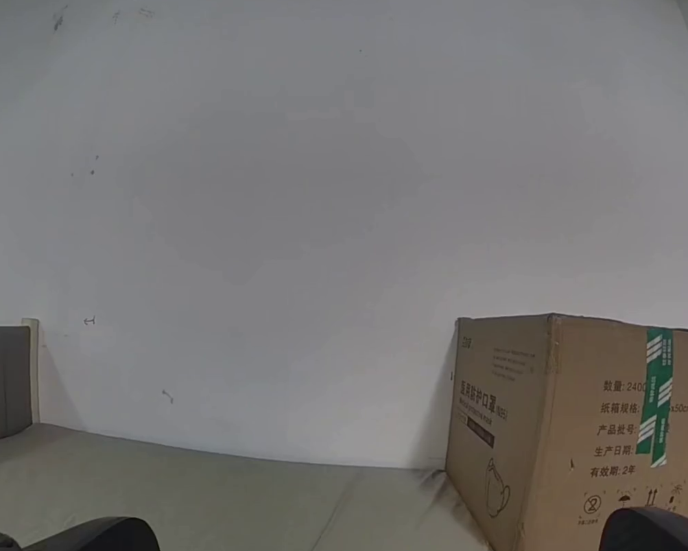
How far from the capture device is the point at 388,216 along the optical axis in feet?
4.06

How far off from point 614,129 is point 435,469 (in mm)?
1497

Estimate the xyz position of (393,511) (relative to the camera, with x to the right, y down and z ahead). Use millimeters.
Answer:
(112, 559, 807)

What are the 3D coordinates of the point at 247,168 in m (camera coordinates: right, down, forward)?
(-0.321, -0.362, 1.265)

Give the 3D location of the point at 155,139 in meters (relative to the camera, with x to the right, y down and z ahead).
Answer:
(-0.687, -0.511, 1.289)

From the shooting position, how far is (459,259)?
1.22 m

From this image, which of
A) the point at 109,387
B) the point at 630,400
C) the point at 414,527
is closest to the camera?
the point at 630,400

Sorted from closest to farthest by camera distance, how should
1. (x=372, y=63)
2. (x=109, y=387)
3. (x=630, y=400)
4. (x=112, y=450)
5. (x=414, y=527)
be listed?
(x=630, y=400) → (x=414, y=527) → (x=112, y=450) → (x=109, y=387) → (x=372, y=63)

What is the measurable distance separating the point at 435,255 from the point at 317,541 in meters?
0.89

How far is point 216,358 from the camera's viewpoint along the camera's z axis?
1184mm

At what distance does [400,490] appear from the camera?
0.94 meters

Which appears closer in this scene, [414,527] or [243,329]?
[414,527]

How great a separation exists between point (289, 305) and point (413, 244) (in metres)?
0.44

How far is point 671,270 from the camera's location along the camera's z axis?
1222 mm

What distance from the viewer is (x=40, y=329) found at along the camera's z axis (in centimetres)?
120.3

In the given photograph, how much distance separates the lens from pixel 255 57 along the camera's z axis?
132.8 centimetres

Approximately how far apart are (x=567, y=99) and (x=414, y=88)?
0.62 metres

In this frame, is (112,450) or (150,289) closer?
(112,450)

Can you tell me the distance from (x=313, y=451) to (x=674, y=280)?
1.56 meters

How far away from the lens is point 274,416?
45.58 inches

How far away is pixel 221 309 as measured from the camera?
47.41 inches

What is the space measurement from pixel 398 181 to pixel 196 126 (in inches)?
29.15

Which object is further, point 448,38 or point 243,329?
point 448,38
